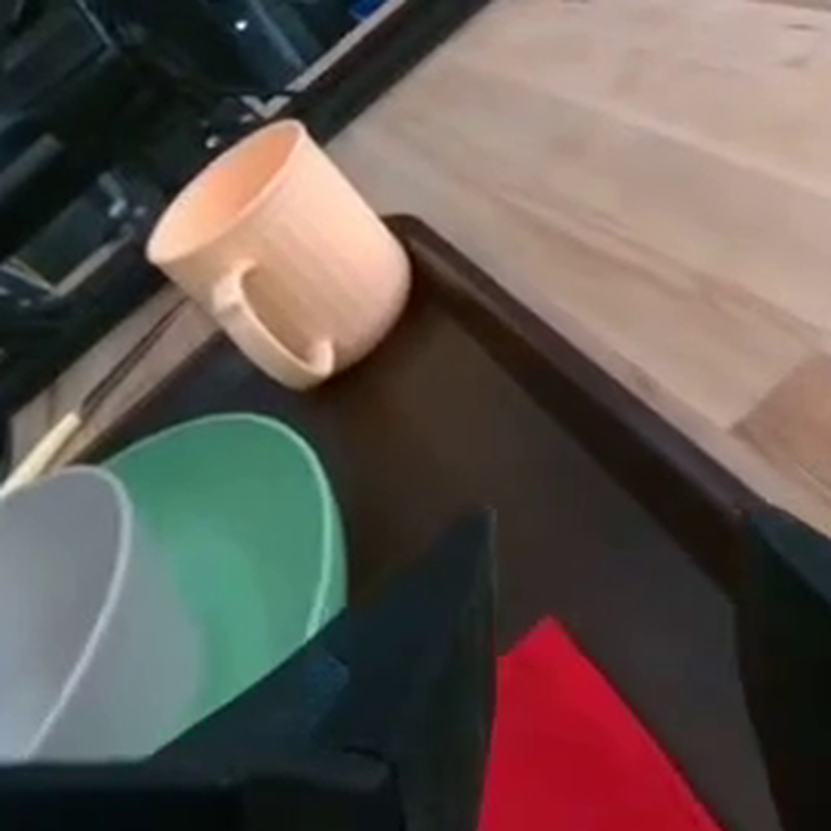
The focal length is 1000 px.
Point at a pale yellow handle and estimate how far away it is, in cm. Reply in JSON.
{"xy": [295, 372], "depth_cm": 40.3}
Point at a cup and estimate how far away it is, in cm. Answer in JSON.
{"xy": [274, 246], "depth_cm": 40.1}
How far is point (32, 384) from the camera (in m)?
0.675
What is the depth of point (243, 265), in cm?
39.7
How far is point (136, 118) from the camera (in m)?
0.640
